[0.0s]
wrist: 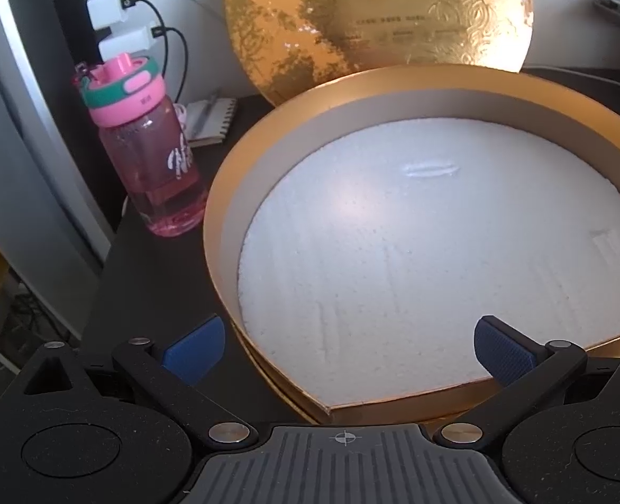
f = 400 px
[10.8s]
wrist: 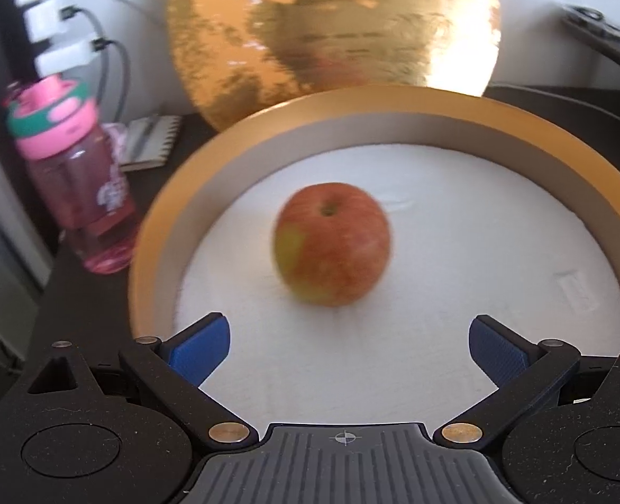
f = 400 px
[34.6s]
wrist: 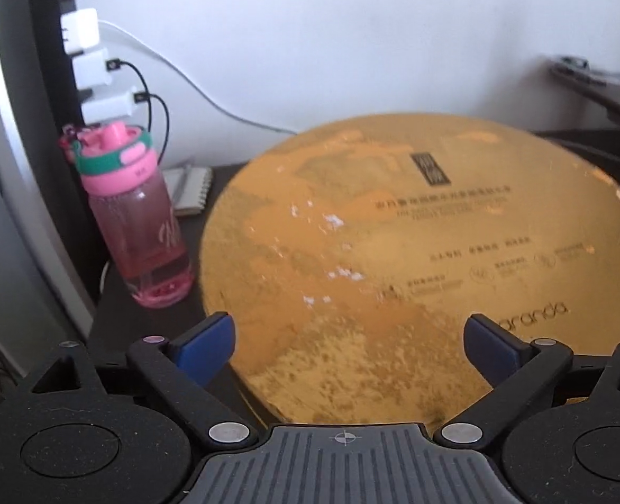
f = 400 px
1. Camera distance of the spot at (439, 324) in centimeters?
20.2 cm
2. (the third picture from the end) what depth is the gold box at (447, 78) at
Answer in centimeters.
36.7 cm
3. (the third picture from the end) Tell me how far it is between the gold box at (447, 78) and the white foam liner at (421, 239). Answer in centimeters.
19.4 cm
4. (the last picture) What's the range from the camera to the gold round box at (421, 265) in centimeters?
23.4 cm
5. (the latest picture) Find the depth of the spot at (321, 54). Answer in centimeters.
50.6 cm
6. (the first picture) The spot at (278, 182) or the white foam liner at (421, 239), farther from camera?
the spot at (278, 182)
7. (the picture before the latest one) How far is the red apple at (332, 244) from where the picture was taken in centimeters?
22.7 cm
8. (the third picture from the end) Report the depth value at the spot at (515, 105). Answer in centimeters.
35.2 cm
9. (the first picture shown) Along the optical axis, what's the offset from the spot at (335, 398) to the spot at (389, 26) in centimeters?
14.6 cm
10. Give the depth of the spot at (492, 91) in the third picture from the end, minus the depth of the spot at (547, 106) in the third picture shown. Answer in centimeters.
-23.4 cm
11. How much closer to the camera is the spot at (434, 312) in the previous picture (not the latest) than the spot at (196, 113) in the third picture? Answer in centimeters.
27.3 cm
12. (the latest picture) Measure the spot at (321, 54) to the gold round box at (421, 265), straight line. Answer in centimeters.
39.8 cm
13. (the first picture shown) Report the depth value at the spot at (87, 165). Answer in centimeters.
42.6 cm
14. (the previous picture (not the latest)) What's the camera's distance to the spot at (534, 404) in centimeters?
6.6 cm
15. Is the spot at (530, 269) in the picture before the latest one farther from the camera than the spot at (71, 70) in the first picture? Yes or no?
no
